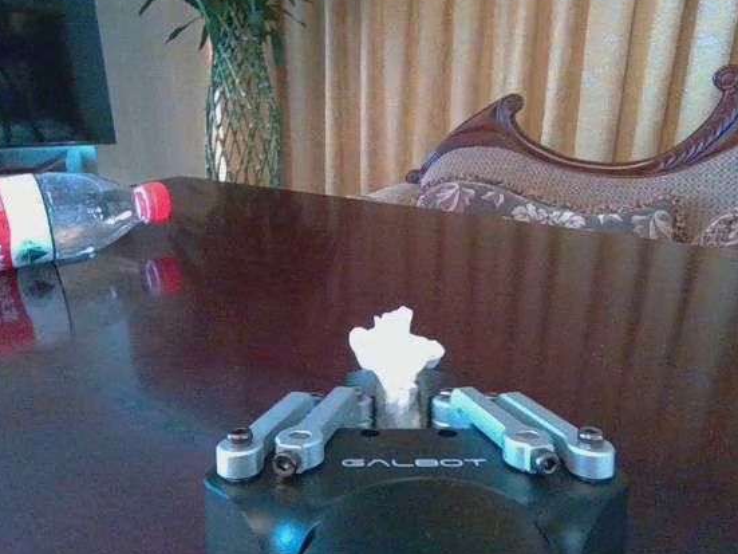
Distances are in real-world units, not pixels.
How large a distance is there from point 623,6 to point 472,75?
0.596 meters

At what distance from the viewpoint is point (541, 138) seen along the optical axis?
2067mm

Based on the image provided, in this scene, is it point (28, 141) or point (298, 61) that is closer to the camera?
point (28, 141)

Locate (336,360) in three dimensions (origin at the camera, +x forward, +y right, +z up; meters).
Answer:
(0.259, -0.016, -0.041)

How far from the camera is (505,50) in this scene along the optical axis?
204.4cm

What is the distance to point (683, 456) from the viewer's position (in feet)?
0.623

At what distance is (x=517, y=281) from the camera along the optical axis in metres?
0.349

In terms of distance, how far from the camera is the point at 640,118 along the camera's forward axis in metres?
1.870

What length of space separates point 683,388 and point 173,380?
23.0 centimetres

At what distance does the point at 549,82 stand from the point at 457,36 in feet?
1.417

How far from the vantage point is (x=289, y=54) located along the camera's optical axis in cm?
254.1

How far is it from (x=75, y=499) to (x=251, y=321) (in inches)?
5.34

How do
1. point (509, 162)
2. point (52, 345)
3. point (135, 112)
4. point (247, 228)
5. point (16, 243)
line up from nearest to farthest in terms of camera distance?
point (52, 345) < point (16, 243) < point (247, 228) < point (509, 162) < point (135, 112)

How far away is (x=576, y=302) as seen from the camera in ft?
1.030

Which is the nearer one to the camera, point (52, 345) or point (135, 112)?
point (52, 345)

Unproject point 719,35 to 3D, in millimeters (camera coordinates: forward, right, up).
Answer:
(1659, 1141, 785)

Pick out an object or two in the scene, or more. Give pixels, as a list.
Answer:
- crumpled white paper wad (395, 345)

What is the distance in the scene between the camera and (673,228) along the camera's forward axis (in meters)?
1.293
